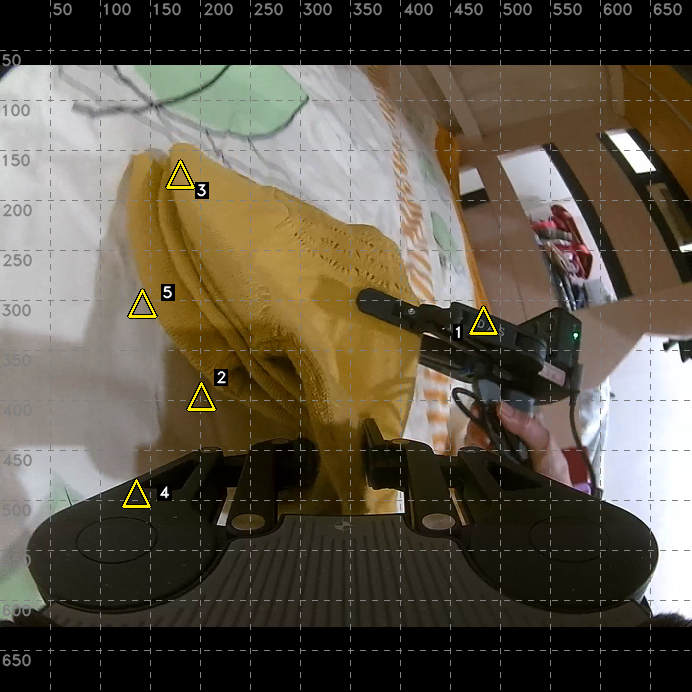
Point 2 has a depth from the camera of 5.7in.
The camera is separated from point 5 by 4.9in.
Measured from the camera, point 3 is 4.5in away.
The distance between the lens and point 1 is 6.8in.
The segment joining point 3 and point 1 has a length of 6.9in.
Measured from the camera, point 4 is 2.5in away.
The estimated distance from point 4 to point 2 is 3.3in.
